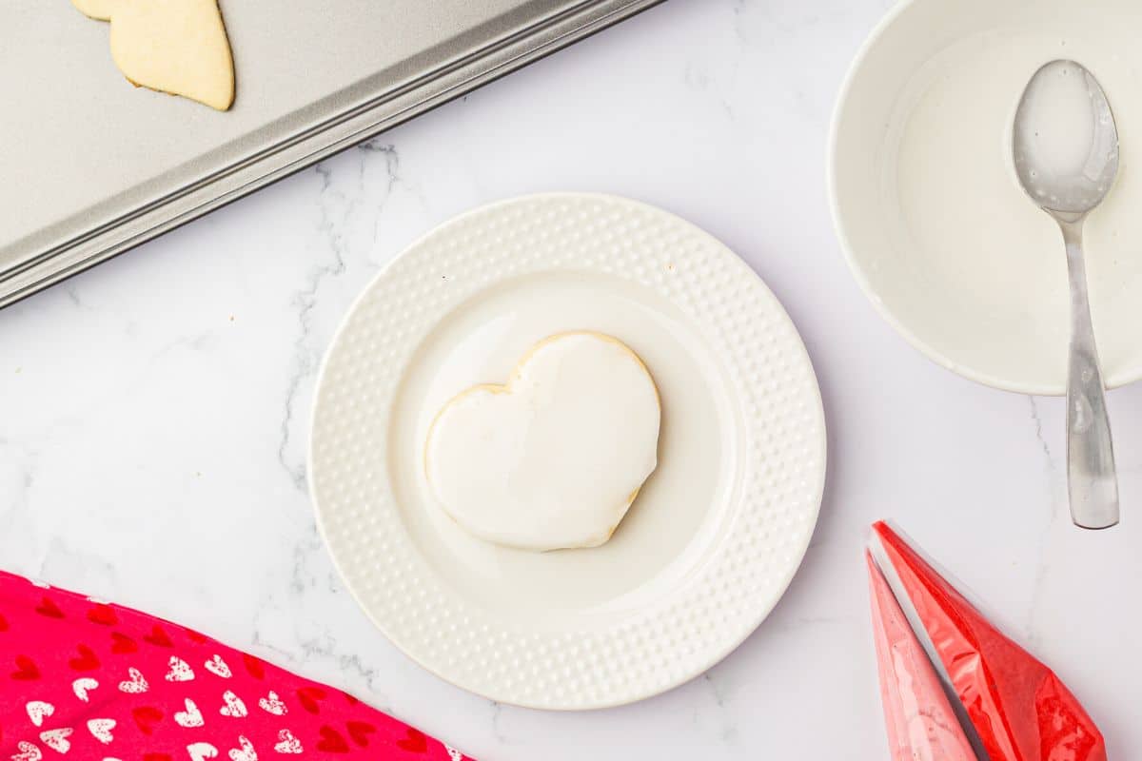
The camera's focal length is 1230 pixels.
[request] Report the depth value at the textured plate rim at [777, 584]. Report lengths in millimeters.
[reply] 423 mm
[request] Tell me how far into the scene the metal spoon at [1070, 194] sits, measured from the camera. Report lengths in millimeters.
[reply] 401 mm
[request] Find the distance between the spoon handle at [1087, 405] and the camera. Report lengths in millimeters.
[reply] 384 mm
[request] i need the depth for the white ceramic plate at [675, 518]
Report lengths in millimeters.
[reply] 434 mm
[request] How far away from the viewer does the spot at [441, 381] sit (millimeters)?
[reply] 435 mm
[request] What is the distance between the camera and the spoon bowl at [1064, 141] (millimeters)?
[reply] 403 mm
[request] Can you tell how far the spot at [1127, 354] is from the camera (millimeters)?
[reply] 402 mm
